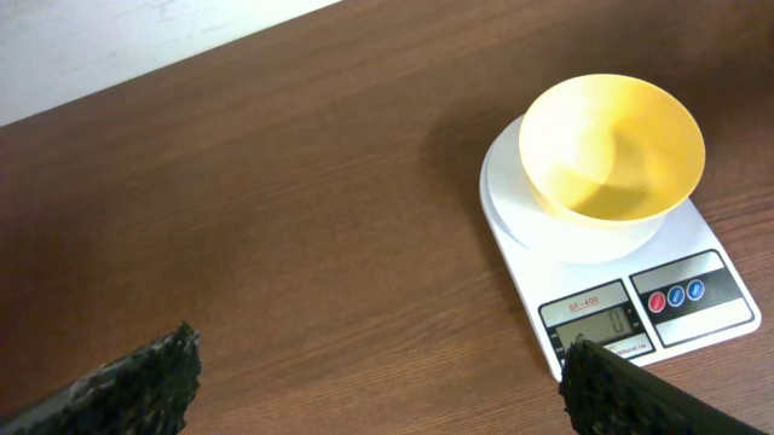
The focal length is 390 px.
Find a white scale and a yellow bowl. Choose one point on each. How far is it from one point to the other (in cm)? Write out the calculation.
White scale: pixel (637, 288), depth ≈ 29.5 cm
Yellow bowl: pixel (611, 143), depth ≈ 31.7 cm
Gap across the image ≈ 11.4 cm
Depth gap = 31.7 - 29.5 = 2.2 cm
Straight-line distance = sqrt(gap across the image^2 + depth gap^2) = sqrt(11.4^2 + 2.2^2) = 11.6 cm
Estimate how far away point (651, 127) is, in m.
0.30
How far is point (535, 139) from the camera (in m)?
0.31
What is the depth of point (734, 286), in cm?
28.6
